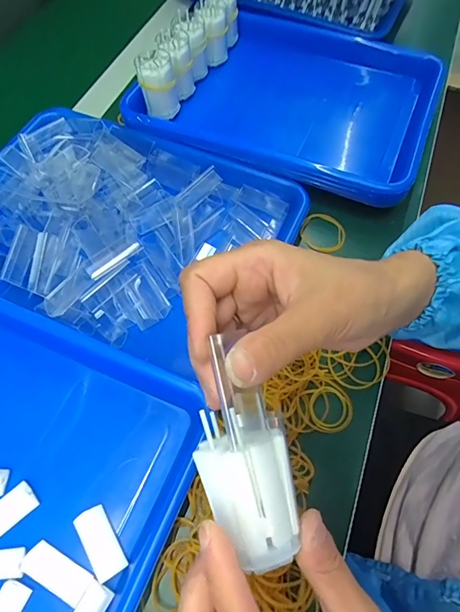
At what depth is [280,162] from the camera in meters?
0.417

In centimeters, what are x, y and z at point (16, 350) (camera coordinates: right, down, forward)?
(-18.7, 3.9, 35.6)

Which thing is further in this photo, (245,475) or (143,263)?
(143,263)

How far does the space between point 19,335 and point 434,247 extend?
0.338m

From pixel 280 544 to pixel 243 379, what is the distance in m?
0.078

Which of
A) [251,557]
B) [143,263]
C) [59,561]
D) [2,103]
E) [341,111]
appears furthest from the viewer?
[2,103]

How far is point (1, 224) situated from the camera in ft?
1.323

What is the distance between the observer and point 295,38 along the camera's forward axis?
526mm

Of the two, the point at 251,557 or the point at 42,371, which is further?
the point at 42,371

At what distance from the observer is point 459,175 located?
102.9 cm

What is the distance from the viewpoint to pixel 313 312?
0.189 meters

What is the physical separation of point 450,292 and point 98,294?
28.1cm

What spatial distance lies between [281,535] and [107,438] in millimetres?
184

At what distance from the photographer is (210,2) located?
1.601ft

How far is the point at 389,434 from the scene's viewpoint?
0.489 m

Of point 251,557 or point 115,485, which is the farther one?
point 115,485

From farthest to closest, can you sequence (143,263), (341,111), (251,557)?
1. (341,111)
2. (143,263)
3. (251,557)

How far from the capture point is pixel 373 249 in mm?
467

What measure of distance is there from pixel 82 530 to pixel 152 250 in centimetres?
24.0

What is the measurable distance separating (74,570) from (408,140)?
55.2 centimetres

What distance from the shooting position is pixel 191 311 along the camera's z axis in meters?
0.194

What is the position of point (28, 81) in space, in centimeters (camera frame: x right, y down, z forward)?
(-84.7, -94.3, 169.8)

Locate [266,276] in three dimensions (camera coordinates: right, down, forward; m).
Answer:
(0.019, -0.015, 0.208)
